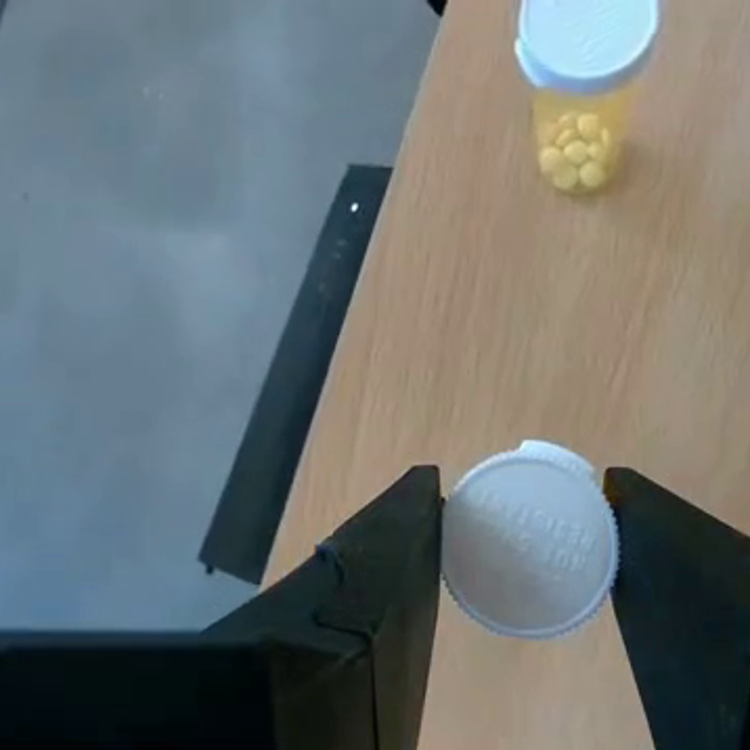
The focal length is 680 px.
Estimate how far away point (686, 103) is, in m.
0.178
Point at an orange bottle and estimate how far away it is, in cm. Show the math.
Pixel: (526, 539)
Edge pixels: (530, 440), (530, 637)
Size in the image = 637 - 440 = 197 px
True size ≈ 2.7 cm
Depth = focal length · true size / size in the image = 680 · 2.7 / 197 = 9.3 cm
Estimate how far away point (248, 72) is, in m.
1.003
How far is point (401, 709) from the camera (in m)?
0.069
